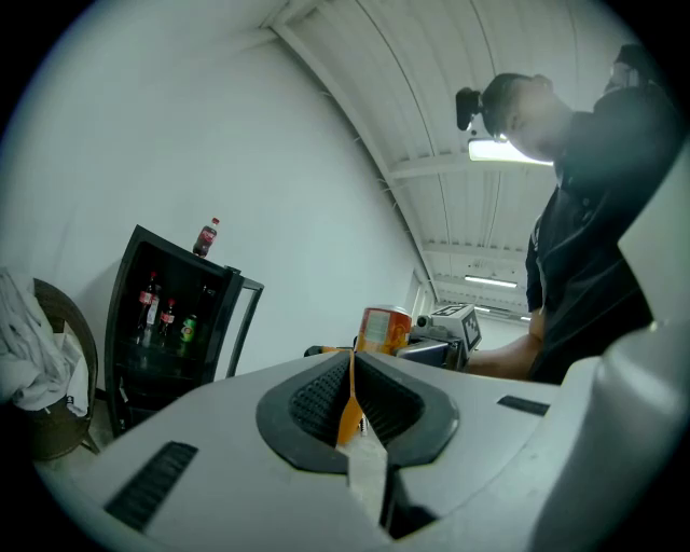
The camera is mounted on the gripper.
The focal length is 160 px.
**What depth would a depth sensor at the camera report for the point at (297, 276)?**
roughly 117 cm

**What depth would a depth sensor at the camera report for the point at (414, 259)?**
roughly 317 cm

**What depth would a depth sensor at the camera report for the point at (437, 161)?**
roughly 142 cm

